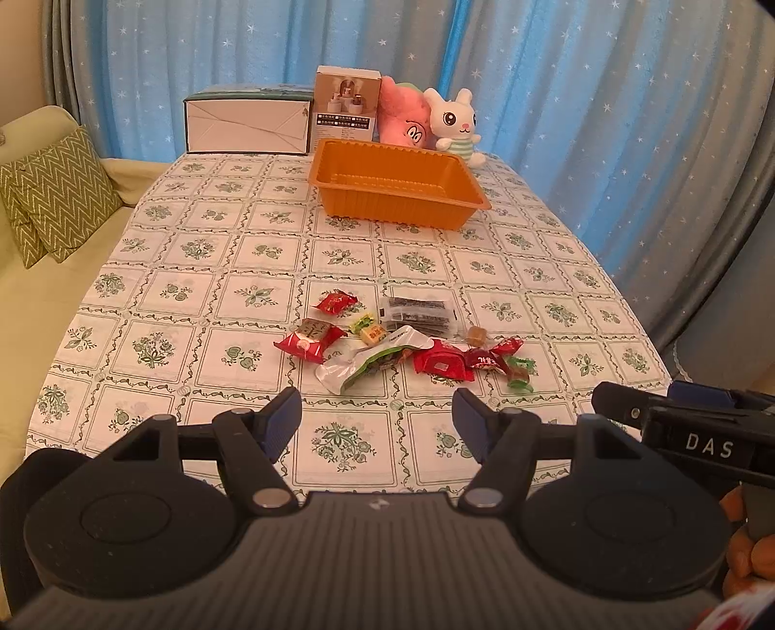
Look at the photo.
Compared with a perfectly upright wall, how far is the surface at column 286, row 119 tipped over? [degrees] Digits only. 3
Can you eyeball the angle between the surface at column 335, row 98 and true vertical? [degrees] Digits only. 3
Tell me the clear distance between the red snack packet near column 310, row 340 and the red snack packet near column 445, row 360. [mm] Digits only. 76
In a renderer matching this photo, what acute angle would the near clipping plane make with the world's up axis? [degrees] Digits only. 45
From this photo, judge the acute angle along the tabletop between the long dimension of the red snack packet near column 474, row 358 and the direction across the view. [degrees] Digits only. 3
